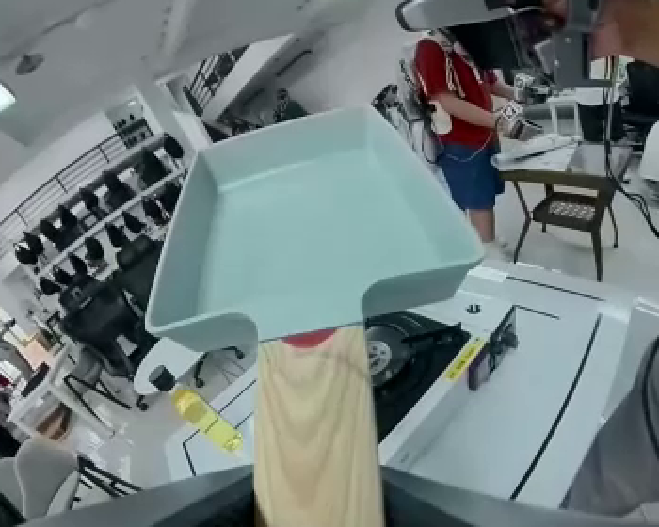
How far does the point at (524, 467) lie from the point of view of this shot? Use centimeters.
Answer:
25.1 cm from the camera.
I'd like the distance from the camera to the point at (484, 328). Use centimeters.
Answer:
That's 36.5 cm.
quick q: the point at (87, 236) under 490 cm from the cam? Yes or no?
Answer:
yes
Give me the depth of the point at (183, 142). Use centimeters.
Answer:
Around 298.2 cm.
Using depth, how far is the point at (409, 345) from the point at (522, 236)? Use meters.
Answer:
Straight line: 1.662 m.
